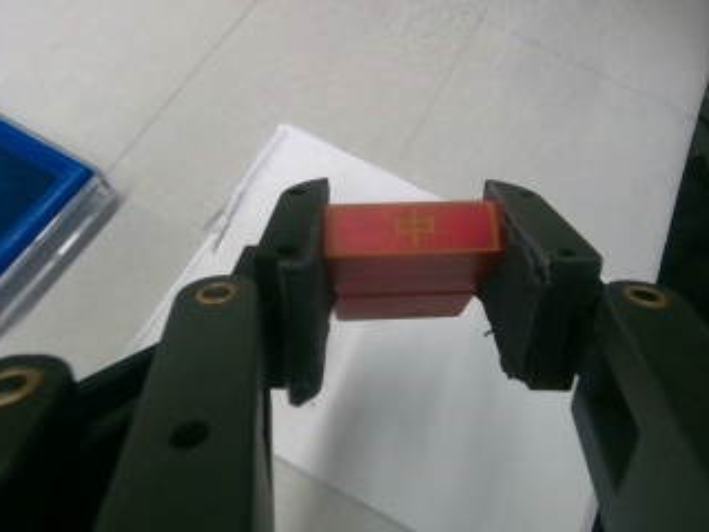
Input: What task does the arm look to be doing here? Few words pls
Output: Holding a stamp-like block over paper
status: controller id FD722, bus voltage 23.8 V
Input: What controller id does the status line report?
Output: FD722
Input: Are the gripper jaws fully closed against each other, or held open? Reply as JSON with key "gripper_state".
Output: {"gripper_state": "open"}
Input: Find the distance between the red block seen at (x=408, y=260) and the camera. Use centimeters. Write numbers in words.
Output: ten centimetres
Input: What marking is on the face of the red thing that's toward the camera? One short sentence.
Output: It has a gold Chinese character 中 with a thin gold border.
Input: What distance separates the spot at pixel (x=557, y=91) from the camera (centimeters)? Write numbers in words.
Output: twenty-one centimetres
